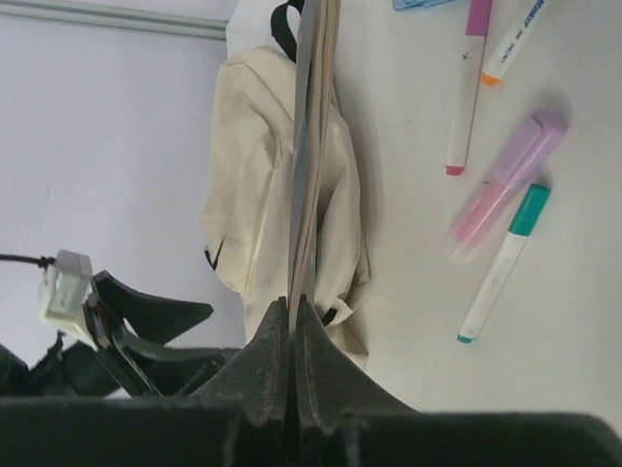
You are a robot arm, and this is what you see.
Determine if the bag at (248,198) sits right or left of the pink-capped marker at (534,141) in the picture.
Left
Depth relative to the camera, the pink-capped marker at (534,141) vs the bag at (248,198): closer or farther?
Closer
Quick one: the pink-capped marker at (534,141) wider than 1 cm? True or false?
True
